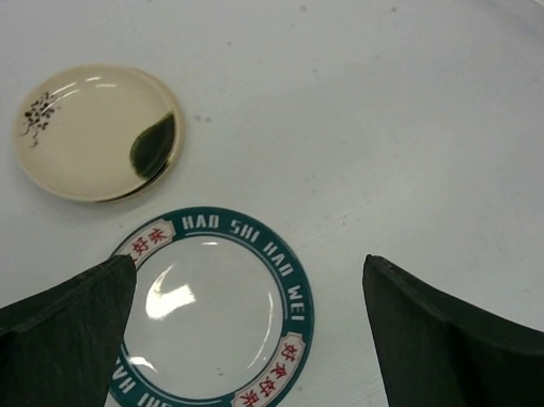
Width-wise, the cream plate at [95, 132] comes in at sixteen centimetres.
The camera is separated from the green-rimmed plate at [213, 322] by thirty-nine centimetres.
